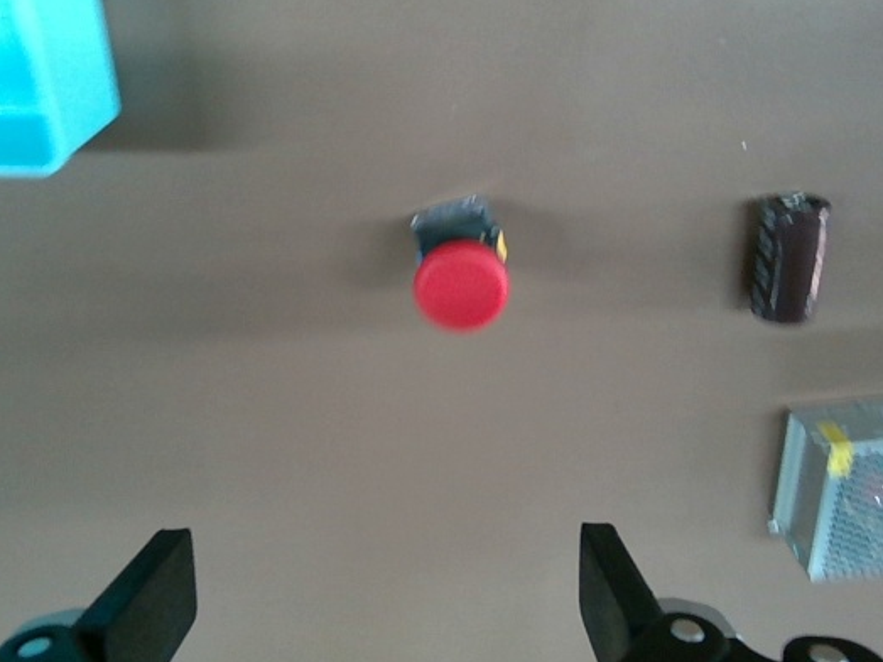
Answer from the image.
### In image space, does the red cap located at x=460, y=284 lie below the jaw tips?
no

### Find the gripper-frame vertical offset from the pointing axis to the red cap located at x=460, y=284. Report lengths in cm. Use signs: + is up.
5.8

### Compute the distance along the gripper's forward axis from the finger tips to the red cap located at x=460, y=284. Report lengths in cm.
9.8

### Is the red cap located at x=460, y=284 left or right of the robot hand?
right

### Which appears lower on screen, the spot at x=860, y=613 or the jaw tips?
the spot at x=860, y=613

